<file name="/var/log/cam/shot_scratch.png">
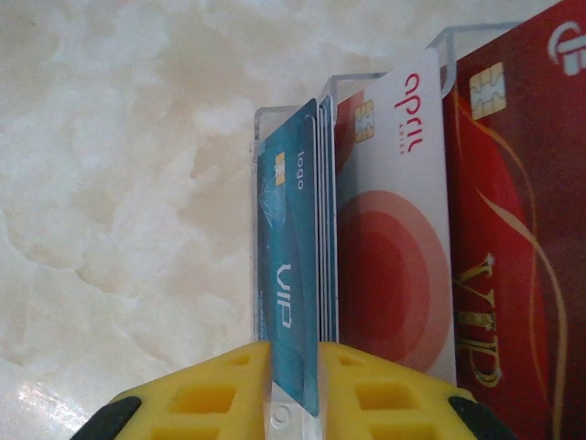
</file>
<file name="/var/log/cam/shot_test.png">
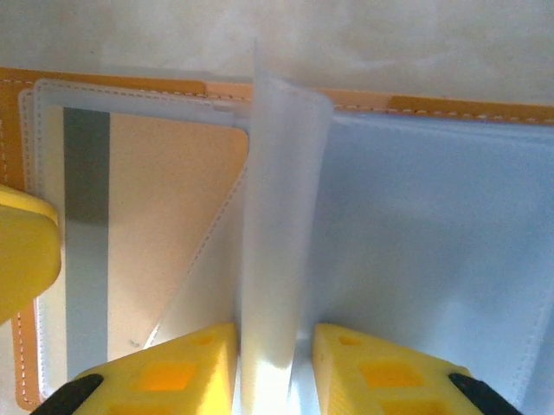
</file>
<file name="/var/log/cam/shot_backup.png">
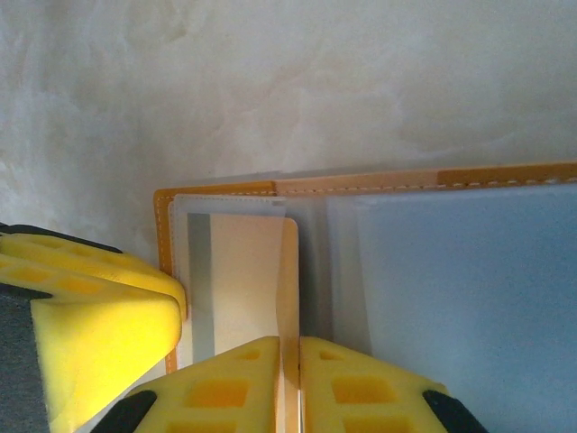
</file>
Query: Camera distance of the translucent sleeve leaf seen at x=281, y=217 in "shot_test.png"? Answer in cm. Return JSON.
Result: {"answer_cm": 8.3}
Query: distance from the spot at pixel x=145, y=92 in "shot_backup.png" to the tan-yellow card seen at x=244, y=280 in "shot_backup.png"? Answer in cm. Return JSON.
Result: {"answer_cm": 8.2}
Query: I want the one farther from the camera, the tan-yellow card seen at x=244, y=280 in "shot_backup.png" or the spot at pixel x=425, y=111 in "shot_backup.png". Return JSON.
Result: {"answer": "tan-yellow card seen at x=244, y=280 in \"shot_backup.png\""}
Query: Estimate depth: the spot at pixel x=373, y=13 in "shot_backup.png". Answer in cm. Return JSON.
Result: {"answer_cm": 7.9}
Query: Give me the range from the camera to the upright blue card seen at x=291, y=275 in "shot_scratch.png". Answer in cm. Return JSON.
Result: {"answer_cm": 11.3}
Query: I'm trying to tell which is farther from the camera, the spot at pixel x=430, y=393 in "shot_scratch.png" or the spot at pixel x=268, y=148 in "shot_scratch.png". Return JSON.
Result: {"answer": "spot at pixel x=268, y=148 in \"shot_scratch.png\""}
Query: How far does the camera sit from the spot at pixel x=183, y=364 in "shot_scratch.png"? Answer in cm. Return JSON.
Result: {"answer_cm": 14.8}
